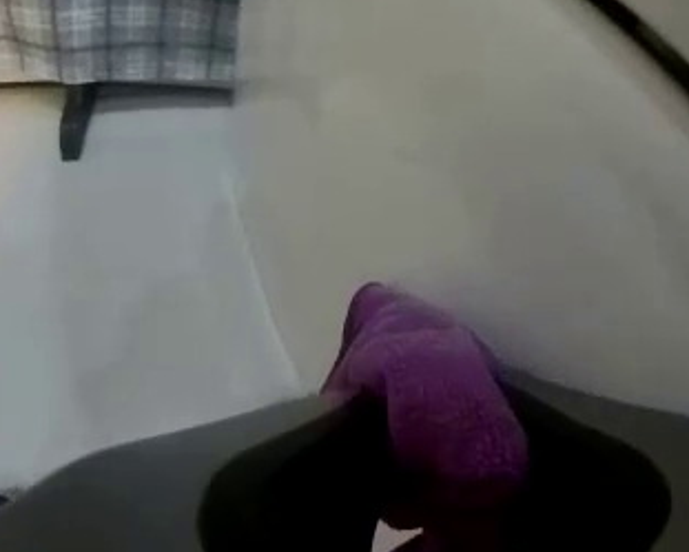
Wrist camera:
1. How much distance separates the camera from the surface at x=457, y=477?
0.072 m, roughly.
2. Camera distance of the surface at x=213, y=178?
0.480 m, roughly.
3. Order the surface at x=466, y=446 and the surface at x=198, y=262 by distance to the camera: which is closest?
The surface at x=466, y=446, I think.
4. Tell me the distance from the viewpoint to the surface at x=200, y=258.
About 0.434 m from the camera.
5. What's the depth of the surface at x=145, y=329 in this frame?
0.390 m or so.
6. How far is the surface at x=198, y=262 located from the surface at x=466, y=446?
About 0.421 m.
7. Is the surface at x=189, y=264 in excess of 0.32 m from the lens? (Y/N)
Y
